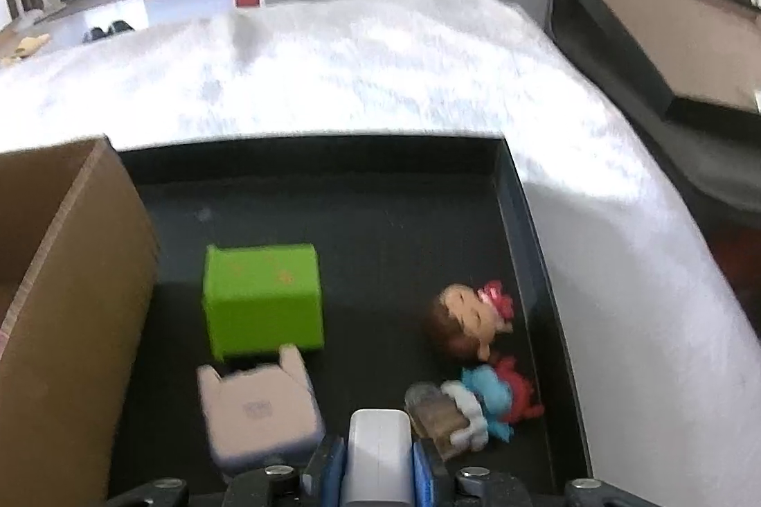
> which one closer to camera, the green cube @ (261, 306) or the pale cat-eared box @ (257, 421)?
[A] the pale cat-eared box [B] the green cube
A
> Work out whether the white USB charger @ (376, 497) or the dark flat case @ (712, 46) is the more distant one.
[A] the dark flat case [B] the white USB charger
A
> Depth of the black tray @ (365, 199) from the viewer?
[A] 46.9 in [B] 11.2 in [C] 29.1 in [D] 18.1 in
B
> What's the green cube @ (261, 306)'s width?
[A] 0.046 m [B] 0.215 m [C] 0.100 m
A
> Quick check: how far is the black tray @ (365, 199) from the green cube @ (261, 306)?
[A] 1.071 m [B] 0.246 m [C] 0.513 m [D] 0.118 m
D
